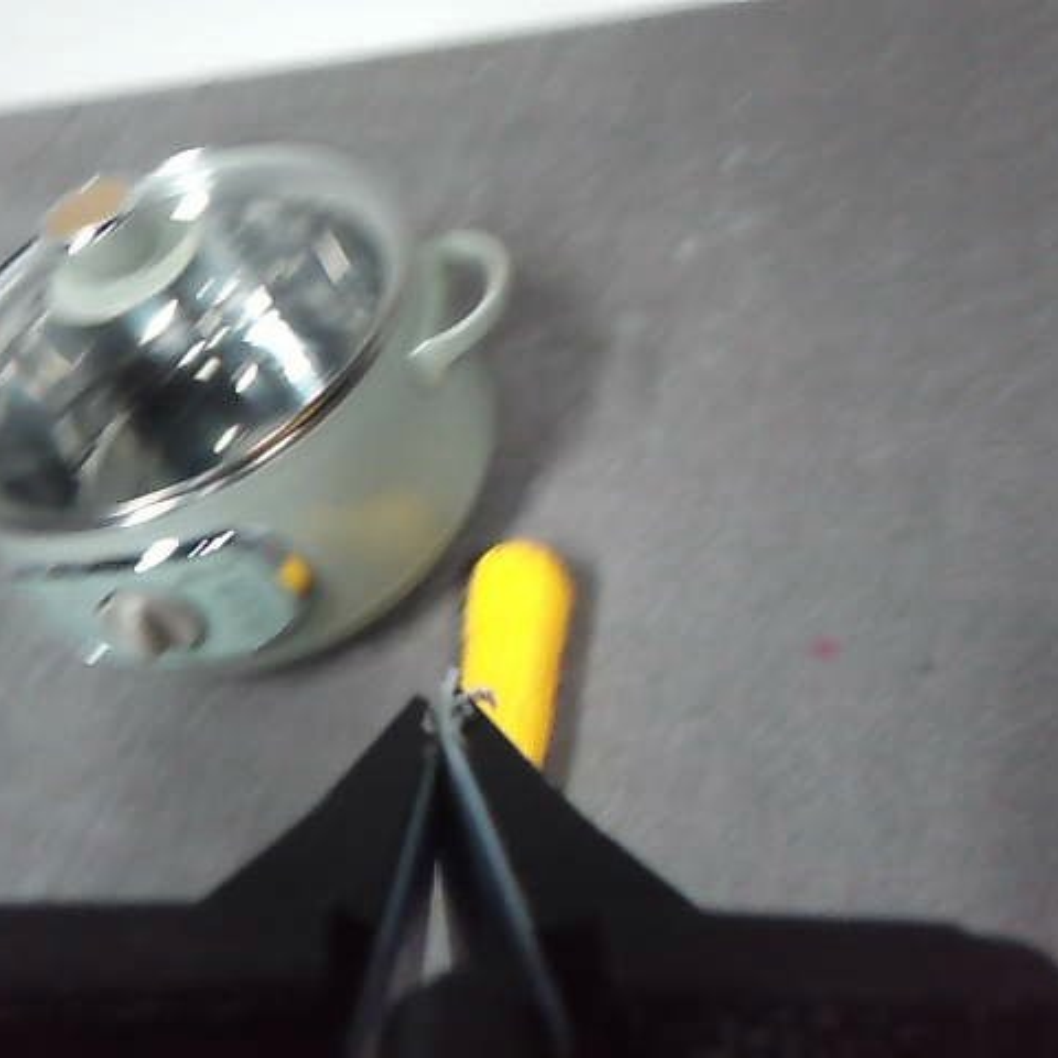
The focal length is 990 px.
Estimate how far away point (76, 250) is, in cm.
41.6
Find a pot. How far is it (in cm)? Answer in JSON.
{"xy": [206, 413], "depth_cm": 54.4}
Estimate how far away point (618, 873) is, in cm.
8.6
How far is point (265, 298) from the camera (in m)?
0.528
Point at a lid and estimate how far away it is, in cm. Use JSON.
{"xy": [157, 340], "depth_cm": 53.6}
